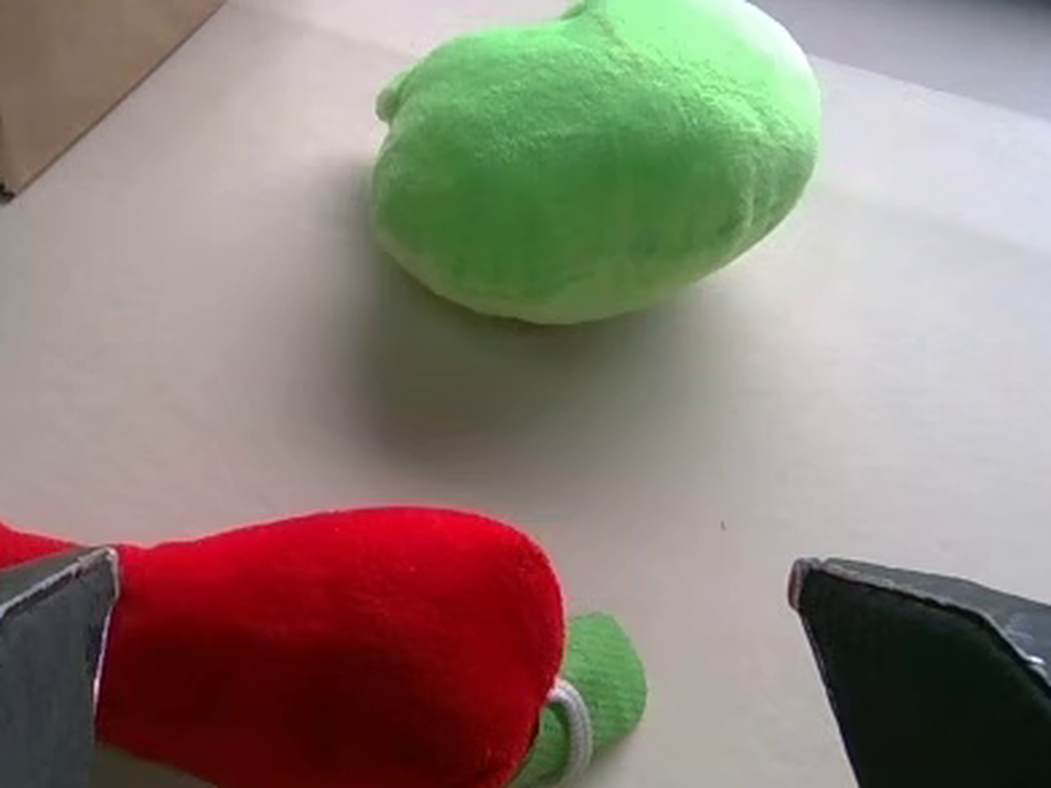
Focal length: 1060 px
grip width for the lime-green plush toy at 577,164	5.5 cm
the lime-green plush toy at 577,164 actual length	8.9 cm
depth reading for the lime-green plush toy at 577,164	18.7 cm
